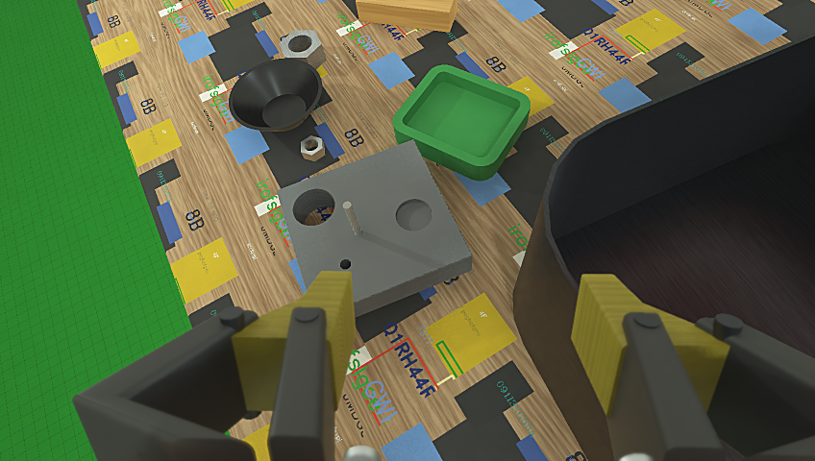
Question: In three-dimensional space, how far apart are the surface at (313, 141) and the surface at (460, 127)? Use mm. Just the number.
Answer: 132

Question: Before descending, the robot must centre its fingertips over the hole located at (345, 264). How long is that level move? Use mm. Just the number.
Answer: 123

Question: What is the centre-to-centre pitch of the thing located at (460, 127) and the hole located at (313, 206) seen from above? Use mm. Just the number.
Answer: 150

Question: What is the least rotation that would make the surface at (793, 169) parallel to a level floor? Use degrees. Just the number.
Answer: 0

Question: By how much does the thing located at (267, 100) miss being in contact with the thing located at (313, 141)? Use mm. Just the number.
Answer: 15

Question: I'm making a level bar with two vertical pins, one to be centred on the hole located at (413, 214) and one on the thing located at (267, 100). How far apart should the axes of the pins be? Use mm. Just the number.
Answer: 185

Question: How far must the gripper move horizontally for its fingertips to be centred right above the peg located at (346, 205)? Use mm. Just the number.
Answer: 139

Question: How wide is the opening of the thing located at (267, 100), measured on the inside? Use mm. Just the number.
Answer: 80

